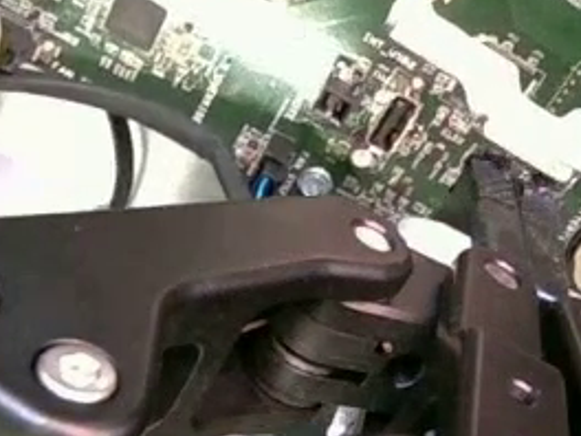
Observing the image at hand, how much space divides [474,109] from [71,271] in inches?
5.09

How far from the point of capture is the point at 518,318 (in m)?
0.111

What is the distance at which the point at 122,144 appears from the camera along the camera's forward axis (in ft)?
0.710

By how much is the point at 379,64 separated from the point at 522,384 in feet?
0.378

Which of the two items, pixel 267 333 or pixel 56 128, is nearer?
pixel 267 333

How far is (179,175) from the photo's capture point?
23.1 cm

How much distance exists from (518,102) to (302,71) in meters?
0.048

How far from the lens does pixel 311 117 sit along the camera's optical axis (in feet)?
0.666

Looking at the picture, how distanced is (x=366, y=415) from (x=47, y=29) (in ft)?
0.420

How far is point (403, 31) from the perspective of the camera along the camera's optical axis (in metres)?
0.190

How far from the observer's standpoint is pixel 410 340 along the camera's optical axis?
0.112 metres

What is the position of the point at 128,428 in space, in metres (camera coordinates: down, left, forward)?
(0.017, 0.013, 0.072)

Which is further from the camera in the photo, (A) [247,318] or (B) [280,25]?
(B) [280,25]

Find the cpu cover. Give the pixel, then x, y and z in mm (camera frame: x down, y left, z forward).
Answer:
[480,67], at (-33, -42, 191)

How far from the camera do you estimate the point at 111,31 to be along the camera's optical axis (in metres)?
0.202

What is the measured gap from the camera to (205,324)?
0.309 feet

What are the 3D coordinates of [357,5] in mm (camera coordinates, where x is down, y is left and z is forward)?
(-45, -15, 190)
